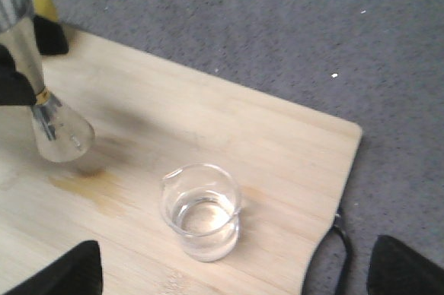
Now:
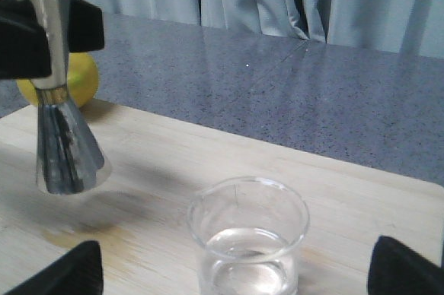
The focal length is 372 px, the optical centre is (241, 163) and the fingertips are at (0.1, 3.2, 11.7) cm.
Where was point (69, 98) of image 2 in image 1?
[50, 95]
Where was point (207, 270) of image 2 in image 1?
[176, 219]
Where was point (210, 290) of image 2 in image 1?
[179, 231]
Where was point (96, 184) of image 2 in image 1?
[84, 150]
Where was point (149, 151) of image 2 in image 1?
[119, 92]
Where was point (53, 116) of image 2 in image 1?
[42, 112]
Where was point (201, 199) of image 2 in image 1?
[167, 181]
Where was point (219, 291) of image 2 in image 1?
[186, 231]
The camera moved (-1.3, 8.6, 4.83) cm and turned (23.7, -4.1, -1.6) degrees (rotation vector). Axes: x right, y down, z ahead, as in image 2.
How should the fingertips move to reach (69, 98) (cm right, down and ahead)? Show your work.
Same point in image 1: (50, 95)
Lens distortion: small
Without the rotation = (50, 95) rotated by (-23.7, 4.1, 1.6) degrees = (81, 246)
Parallax in y = 246 - 98 = 148 px
Pixels from centre = 246 - 163 = 83 px
Depth = (focal length * move down - pixels from centre * move ahead) / parallax = (372 * 8.6 - 83 * 4.83) / 148 = (3199.2 - 400.89) / 148 = 2798.31 / 148 = 18.9 cm
Right of the camera = (x - centre x) * depth / focal length = (69 - 241) * 18.9 / 372 = -8.7 cm
Down from the camera = (y - centre y) * depth / focal length = (98 - 163) * 18.9 / 372 = -3.3 cm
Offset = (right, down, depth) - fingertips = (-8.7, -3.3, 18.9) - (0.1, 3.2, 11.7) = (-8.8, -6.5, 7.2) cm
Would the fingertips close on that exact spot? no
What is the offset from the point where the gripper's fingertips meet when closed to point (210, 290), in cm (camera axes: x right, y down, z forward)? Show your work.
Same point in image 1: (179, 231)
Lens distortion: small
Without the rotation = (179, 231) rotated by (-23.7, 4.1, 1.6) degrees = (193, 411)
Parallax in y = 411 - 290 = 121 px
Pixels from centre = 411 - 163 = 248 px
Depth = (focal length * move down - pixels from centre * move ahead) / parallax = (372 * 8.6 - 248 * 4.83) / 121 = (3199.2 - 1197.84) / 121 = 2001.36 / 121 = 16.5 cm
Right of the camera = (x - centre x) * depth / focal length = (210 - 241) * 16.5 / 372 = -1.4 cm
Down from the camera = (y - centre y) * depth / focal length = (290 - 163) * 16.5 / 372 = 5.6 cm
Offset = (right, down, depth) - fingertips = (-1.4, 5.6, 16.5) - (0.1, 3.2, 11.7) = (-1.5, 2.4, 4.8) cm
Would the fingertips close on that exact spot? no
